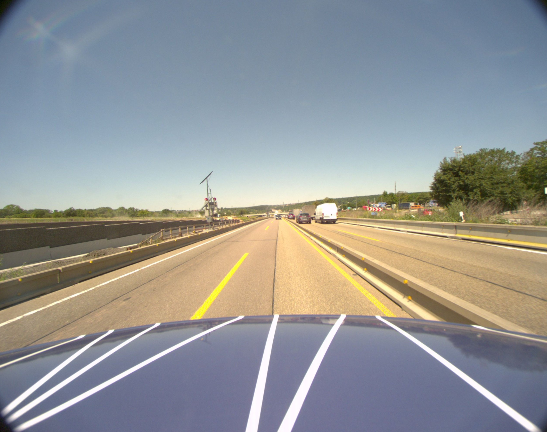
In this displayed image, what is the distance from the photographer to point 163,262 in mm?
7840

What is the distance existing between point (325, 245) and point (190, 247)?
755 centimetres

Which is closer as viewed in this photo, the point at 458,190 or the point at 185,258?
the point at 185,258

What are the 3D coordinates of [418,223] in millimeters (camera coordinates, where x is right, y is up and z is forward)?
(9251, -465, 12392)

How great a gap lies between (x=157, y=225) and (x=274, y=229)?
50235mm

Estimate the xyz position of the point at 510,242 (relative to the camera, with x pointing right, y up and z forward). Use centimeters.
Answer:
(916, -103, 748)

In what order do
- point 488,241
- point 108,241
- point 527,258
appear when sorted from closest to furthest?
point 527,258
point 488,241
point 108,241

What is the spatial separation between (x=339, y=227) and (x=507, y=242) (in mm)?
14000

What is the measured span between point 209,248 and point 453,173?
36202 mm

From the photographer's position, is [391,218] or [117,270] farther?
[391,218]

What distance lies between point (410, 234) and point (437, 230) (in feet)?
7.40

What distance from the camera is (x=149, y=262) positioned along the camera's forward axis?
318 inches

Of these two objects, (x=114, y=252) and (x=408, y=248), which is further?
(x=114, y=252)

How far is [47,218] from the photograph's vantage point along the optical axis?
72288 millimetres

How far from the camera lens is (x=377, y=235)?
42.5ft

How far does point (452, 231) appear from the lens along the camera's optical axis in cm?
1000

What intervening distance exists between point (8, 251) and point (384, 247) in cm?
4430

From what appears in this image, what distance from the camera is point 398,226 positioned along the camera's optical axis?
1465 cm

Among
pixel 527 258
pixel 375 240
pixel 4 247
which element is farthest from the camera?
pixel 4 247

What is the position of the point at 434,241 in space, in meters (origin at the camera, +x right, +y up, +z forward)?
(8.27, -1.33, 10.02)

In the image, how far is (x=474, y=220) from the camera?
9.51 meters

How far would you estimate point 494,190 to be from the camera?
26.9m

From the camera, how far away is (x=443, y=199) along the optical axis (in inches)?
1169
